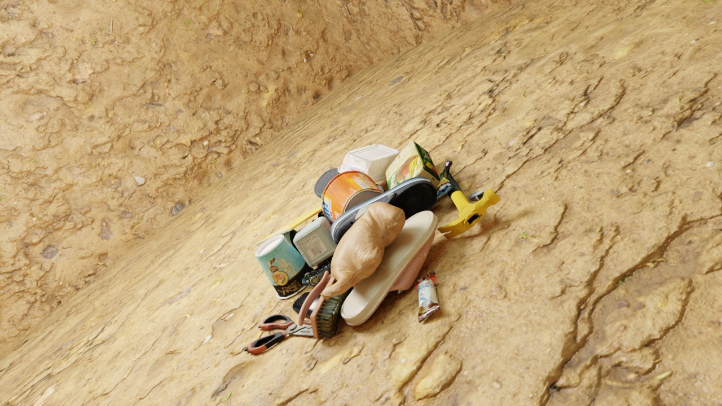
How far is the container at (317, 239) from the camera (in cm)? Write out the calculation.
Edge pixels: (296, 247), (330, 224)
Physical size ≈ 9.6 cm
Apparent size = sqrt((330 - 296)^2 + (247 - 224)^2) = 41 px
Focal length ≈ 520 px
Depth = focal length * physical size / apparent size = 520 * 9.6 / 41 = 121.8 cm
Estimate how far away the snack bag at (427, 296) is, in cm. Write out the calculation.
Edge pixels: (425, 274), (429, 317)
Physical size ≈ 7.3 cm
Apparent size = sqrt((429 - 425)^2 + (317 - 274)^2) = 43 px
Depth = focal length * physical size / apparent size = 520 * 7.3 / 43 = 88.3 cm
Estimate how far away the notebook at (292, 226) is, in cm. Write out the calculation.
Edge pixels: (262, 241), (321, 206)
Physical size ≈ 17.5 cm
Apparent size = sqrt((321 - 262)^2 + (241 - 206)^2) = 69 px
Depth = focal length * physical size / apparent size = 520 * 17.5 / 69 = 131.9 cm
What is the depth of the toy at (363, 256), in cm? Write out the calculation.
Edge pixels: (387, 203), (325, 299)
Physical size ≈ 21.1 cm
Apparent size = sqrt((387 - 325)^2 + (299 - 203)^2) = 114 px
Depth = focal length * physical size / apparent size = 520 * 21.1 / 114 = 96.2 cm
